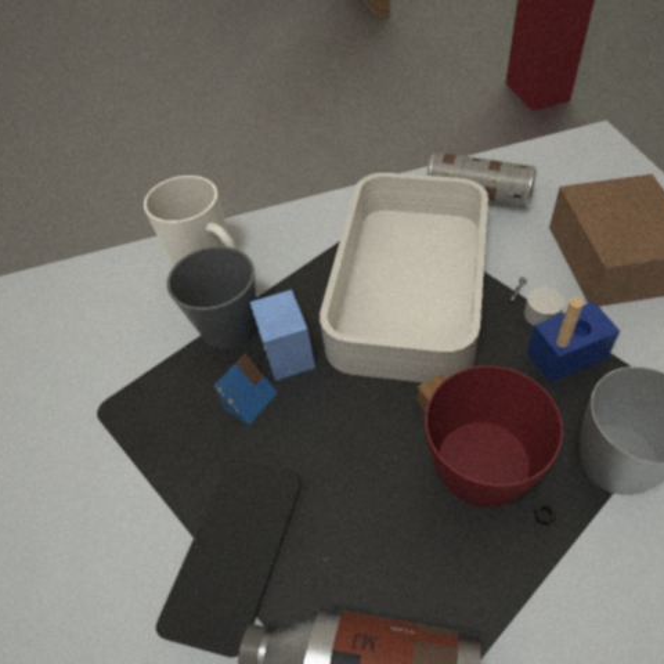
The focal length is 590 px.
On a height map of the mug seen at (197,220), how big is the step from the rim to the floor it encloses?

0.099 meters

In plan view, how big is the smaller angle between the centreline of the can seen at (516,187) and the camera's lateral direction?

19 deg

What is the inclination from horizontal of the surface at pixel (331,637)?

19 deg

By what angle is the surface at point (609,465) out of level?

85 deg

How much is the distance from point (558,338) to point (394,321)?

0.177 meters

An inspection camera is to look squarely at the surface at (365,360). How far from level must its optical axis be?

0 deg

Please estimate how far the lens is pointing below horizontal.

52 deg

